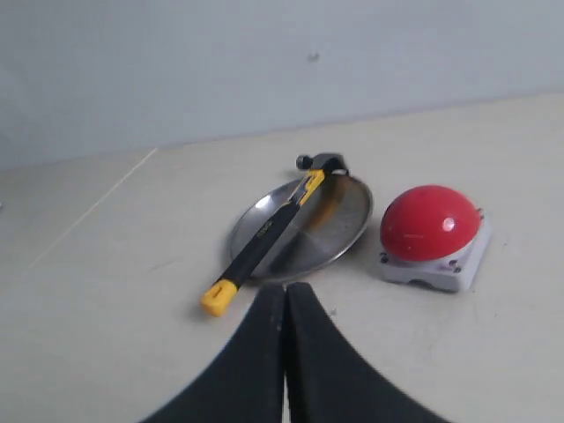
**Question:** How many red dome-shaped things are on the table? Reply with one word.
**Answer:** One

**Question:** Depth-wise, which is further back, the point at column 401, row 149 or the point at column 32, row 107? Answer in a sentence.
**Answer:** Of the point at column 401, row 149 and the point at column 32, row 107, the one sitting further away is the point at column 32, row 107.

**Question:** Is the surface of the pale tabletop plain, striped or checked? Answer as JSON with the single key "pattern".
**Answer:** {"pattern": "plain"}

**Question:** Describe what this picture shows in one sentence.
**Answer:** A hammer with a black and orange handle lies across a round metal pan on a pale surface, next to a red dome on a light grey base, with a dark gripper at the bottom of the view.

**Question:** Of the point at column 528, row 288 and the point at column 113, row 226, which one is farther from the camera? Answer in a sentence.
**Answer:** Between the point at column 113, row 226 and the point at column 528, row 288, the greater distance from the camera belongs to the point at column 113, row 226.

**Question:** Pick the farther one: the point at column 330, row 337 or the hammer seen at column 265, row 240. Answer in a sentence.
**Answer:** Of the point at column 330, row 337 and the hammer seen at column 265, row 240, the one with the larger depth is the hammer seen at column 265, row 240.

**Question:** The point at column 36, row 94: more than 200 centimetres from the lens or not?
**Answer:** No

